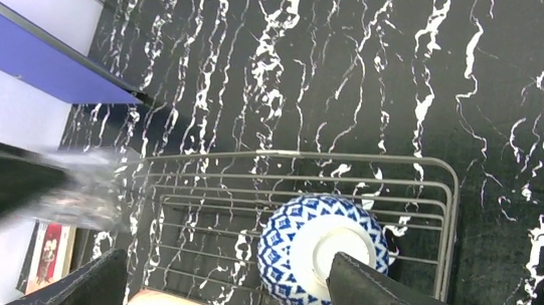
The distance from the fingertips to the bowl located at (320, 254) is 0.173 meters.
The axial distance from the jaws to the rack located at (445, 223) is 0.138 meters.
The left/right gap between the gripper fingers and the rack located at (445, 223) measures 0.202 meters to the right.
